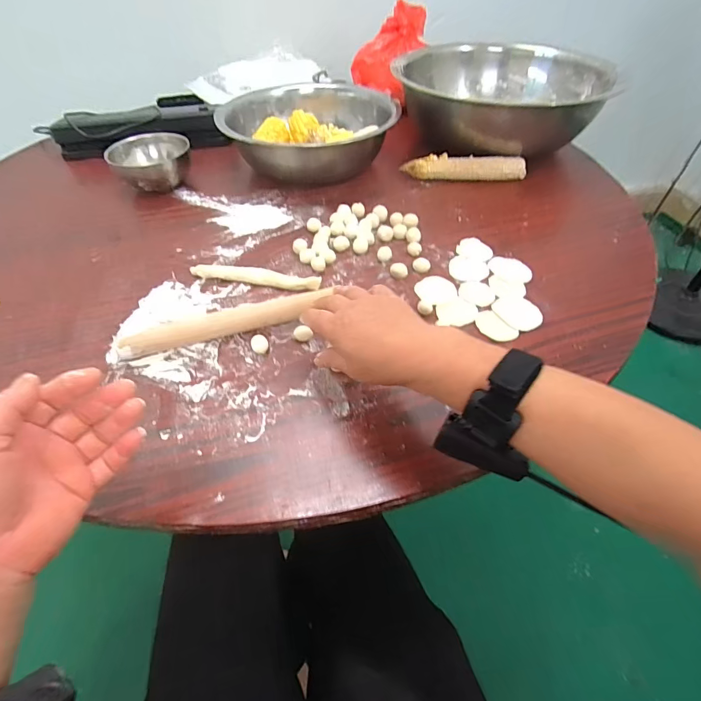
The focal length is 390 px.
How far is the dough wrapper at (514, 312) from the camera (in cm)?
47.7
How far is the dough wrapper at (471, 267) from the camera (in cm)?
53.3
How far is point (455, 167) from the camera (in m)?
0.686
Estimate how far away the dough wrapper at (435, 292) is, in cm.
50.3
